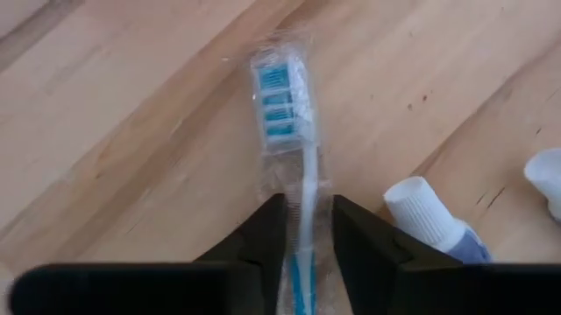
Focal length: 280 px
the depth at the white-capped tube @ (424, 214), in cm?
Maybe 9.2 centimeters.
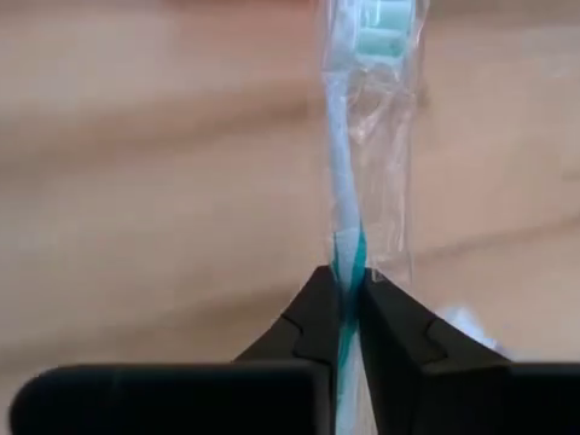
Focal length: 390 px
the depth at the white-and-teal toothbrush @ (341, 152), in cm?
Maybe 17.9 centimeters.
